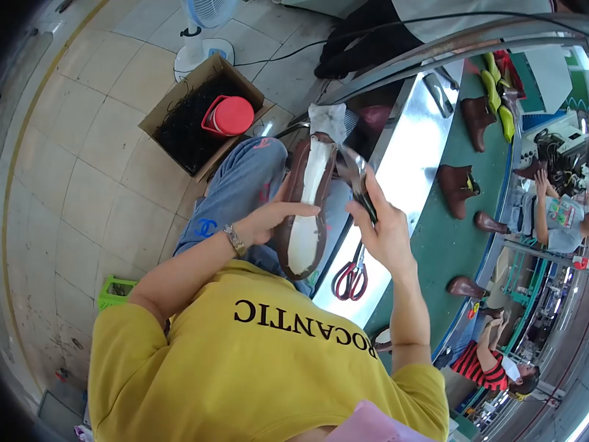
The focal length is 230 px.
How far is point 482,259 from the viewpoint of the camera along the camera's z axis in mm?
907

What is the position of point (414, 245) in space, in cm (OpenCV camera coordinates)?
(40.8, 8.2, 69.3)

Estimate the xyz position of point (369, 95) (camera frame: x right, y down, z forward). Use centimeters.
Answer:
(40.9, -70.8, 107.5)

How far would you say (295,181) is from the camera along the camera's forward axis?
0.372m

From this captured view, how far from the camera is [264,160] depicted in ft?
1.562

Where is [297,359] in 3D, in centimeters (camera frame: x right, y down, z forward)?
(0.0, 12.3, 17.4)

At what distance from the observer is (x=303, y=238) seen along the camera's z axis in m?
0.384

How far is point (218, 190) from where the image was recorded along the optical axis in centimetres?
47.5

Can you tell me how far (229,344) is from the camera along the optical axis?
0.163 metres

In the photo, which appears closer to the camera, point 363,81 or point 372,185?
point 372,185

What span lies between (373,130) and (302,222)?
80.9cm

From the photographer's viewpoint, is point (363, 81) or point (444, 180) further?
point (444, 180)

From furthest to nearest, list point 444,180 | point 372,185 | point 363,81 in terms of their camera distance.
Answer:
point 444,180, point 363,81, point 372,185

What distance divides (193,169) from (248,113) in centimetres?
36.6

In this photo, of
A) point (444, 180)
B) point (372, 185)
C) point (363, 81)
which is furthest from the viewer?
point (444, 180)

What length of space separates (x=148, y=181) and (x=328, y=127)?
0.925m

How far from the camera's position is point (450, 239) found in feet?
2.512

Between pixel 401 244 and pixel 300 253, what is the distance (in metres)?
0.177

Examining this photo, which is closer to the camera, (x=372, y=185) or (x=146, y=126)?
(x=372, y=185)

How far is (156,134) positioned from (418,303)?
3.537ft

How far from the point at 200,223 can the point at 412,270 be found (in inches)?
16.44

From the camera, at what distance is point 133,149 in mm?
915

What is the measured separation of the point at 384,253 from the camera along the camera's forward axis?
283mm
